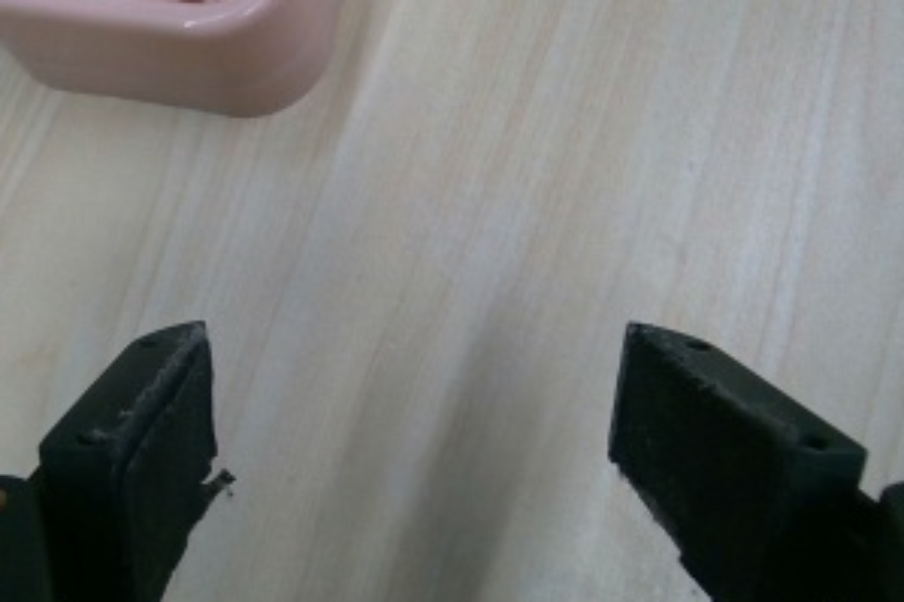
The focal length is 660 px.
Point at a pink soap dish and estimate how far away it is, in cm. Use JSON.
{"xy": [213, 40], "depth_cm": 13.5}
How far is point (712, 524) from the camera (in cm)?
7.7
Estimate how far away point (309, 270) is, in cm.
15.5
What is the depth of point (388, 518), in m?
0.145
